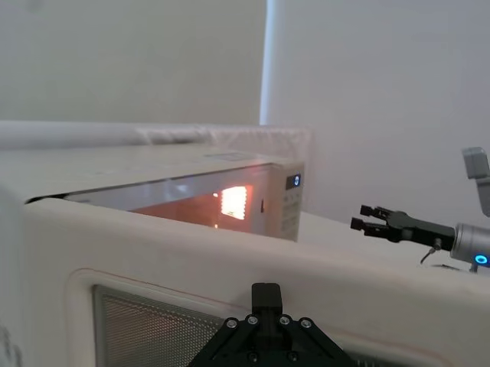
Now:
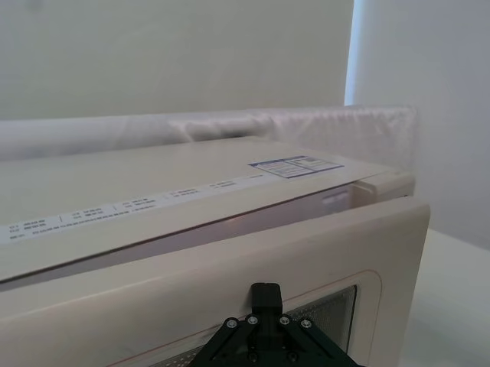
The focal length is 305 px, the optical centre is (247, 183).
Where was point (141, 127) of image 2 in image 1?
[115, 131]
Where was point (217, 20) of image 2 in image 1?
[165, 55]
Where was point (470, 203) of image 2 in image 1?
[350, 199]
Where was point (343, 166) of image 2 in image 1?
[263, 157]
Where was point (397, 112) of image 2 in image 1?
[299, 131]
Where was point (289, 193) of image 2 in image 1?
[235, 166]
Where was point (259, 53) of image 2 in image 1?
[196, 82]
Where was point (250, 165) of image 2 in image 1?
[205, 156]
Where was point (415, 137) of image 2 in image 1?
[312, 151]
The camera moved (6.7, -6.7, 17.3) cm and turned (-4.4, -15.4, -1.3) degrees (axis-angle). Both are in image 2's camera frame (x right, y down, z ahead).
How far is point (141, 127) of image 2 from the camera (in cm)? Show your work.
In image 1: (115, 131)
Lens distortion: small
Without the rotation = (115, 131) rotated by (4.4, 15.4, 1.3) degrees = (204, 109)
Disparity in x = 204 − 141 = 63 px
Pixels from centre = 204 − 247 = -43 px
Depth = (focal length × move right − pixels from centre × move ahead) ÷ disparity = (305 × 6.7 − (-43) × 17.3) ÷ 63 = (2043.5 − (-743.9)) ÷ 63 = 2787.4 ÷ 63 = 44.2 cm
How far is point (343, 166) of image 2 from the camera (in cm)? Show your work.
In image 1: (263, 157)
Lens distortion: small
Without the rotation = (263, 157) rotated by (4.4, 15.4, 1.3) degrees = (350, 132)
Disparity in y = 132 − 166 = -34 px
Pixels from centre = 132 − 183 = -51 px
Depth = (focal length × move down − pixels from centre × move ahead) ÷ disparity = (305 × (-6.7) − (-51) × 17.3) ÷ (-34) = (-2043.5 − (-882.3)) ÷ (-34) = -1161.2 ÷ (-34) = 34.2 cm
